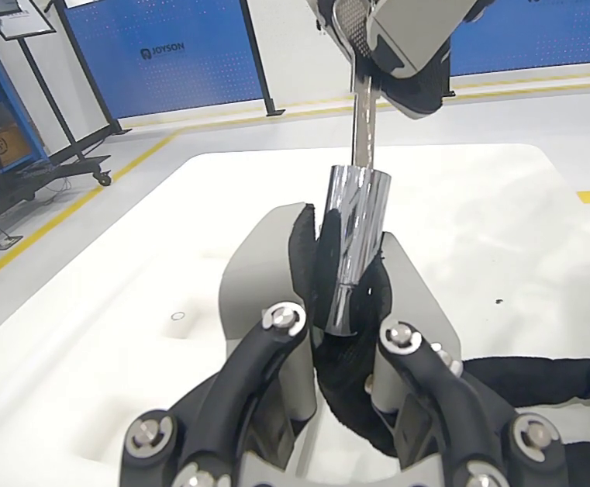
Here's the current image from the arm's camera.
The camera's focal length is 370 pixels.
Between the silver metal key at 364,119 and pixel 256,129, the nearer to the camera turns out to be the silver metal key at 364,119.
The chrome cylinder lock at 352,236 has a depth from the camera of 0.11 metres.
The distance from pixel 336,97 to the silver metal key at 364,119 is 3.10 metres.
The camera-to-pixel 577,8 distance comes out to 2.18 metres.
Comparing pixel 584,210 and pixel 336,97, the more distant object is pixel 336,97.
